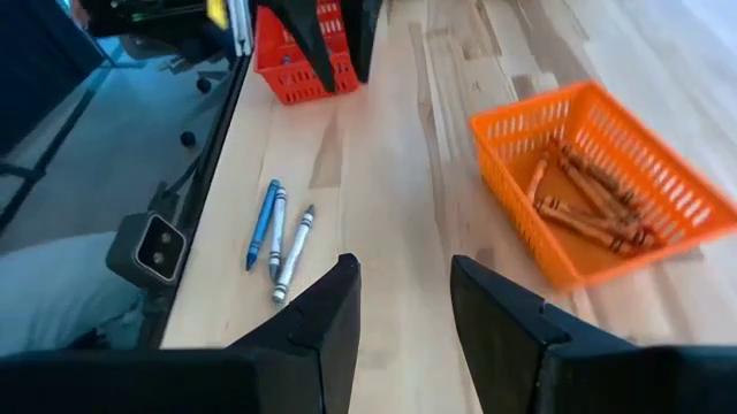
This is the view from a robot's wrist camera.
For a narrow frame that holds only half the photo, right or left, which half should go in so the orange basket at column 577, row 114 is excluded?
left
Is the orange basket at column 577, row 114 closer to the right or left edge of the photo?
right
